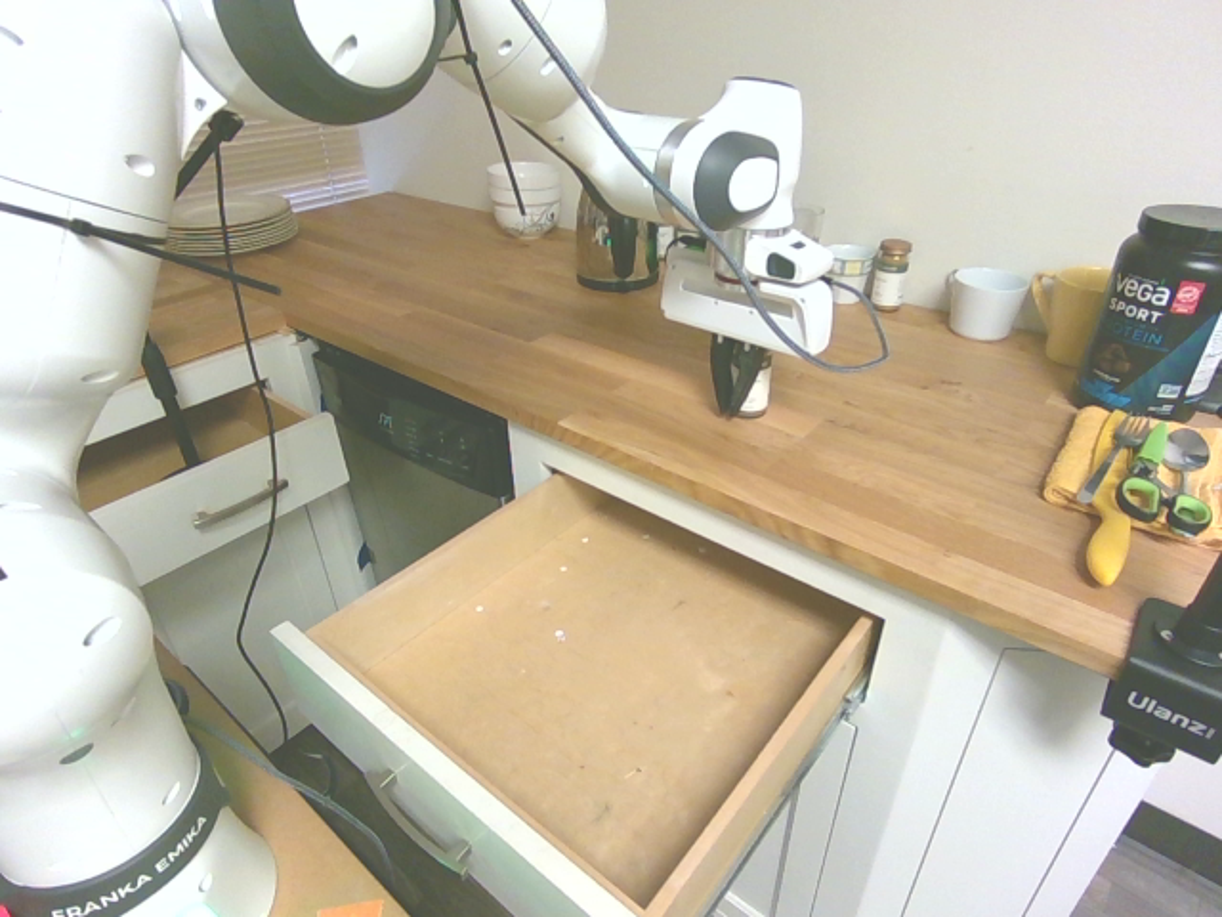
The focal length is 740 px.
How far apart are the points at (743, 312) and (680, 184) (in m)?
0.186
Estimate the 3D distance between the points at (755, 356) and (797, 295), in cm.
9.6
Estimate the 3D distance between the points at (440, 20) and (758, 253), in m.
0.436
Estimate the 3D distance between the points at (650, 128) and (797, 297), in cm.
21.1
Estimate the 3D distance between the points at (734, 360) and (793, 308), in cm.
11.4
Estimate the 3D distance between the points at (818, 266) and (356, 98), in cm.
49.6
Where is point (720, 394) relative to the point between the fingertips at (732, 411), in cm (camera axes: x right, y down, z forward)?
-1.5, -1.9, -1.2
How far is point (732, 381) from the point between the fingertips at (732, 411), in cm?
3.6
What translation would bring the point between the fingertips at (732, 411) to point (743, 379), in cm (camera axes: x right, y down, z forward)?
0.6, -3.4, -4.2
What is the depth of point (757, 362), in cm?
81.5
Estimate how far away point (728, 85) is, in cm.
68.1
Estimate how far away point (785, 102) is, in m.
0.672
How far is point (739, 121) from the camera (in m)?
0.648
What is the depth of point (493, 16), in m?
0.430
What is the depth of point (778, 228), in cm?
72.8
